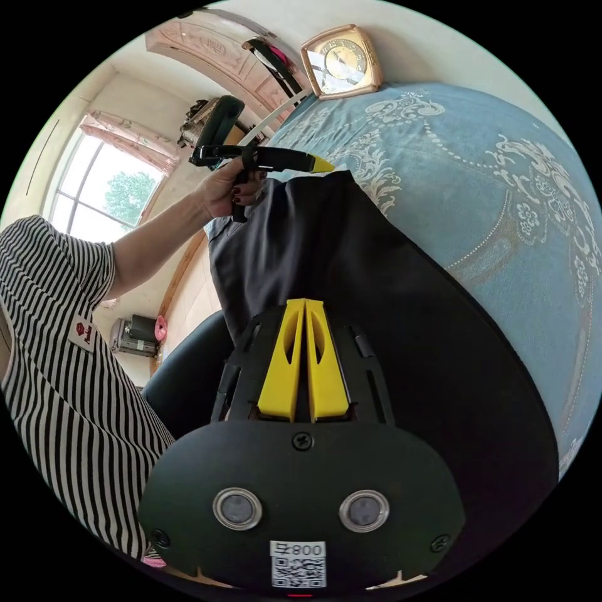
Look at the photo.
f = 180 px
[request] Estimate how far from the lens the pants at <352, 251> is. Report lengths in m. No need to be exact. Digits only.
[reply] 0.18
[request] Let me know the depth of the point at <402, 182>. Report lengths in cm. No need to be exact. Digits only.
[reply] 18
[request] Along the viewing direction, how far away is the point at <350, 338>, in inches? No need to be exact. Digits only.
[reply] 3
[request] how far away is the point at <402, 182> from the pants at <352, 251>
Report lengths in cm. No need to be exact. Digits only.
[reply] 13
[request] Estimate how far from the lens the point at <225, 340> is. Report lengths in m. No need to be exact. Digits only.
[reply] 0.27
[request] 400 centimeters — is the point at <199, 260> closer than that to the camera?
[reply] Yes
